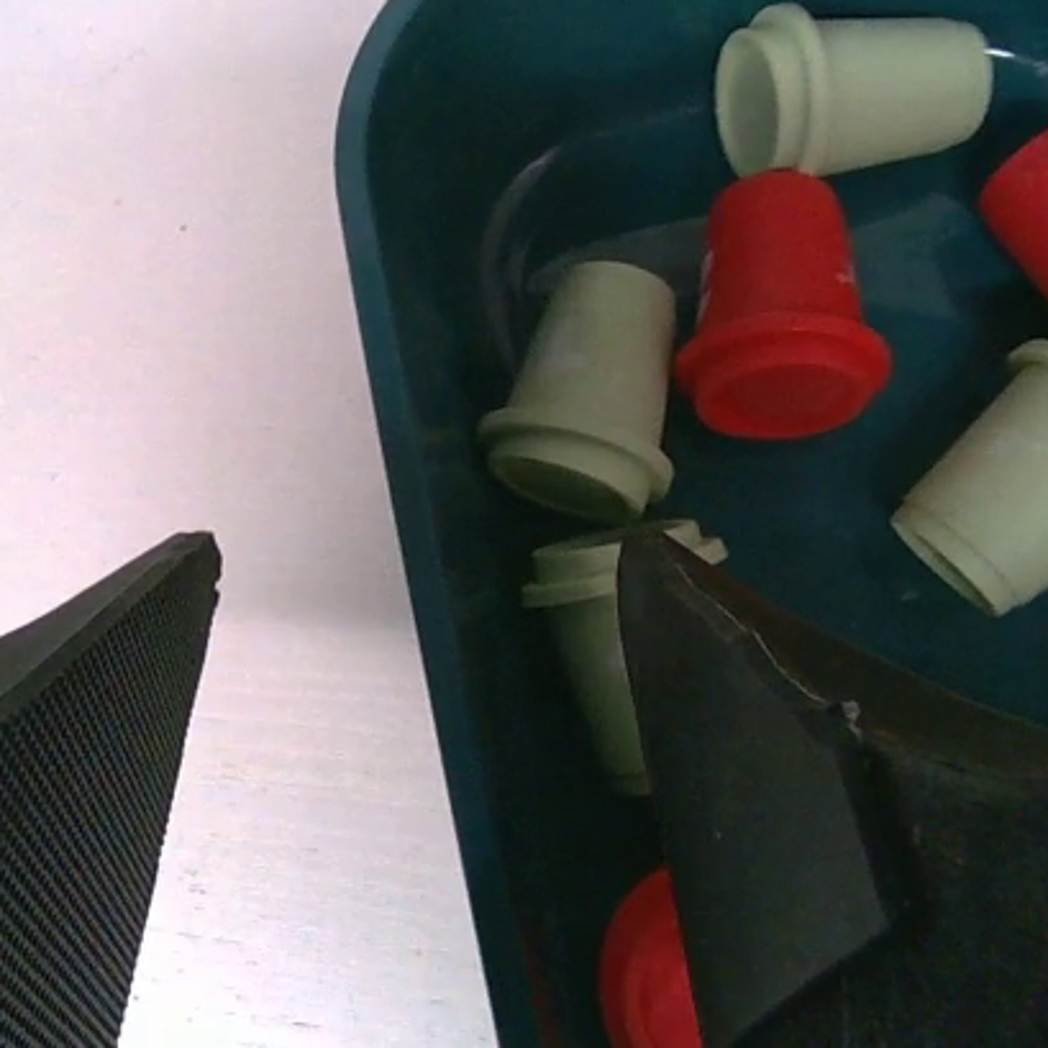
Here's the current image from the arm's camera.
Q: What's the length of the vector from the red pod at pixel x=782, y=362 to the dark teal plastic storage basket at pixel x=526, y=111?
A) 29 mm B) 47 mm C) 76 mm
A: C
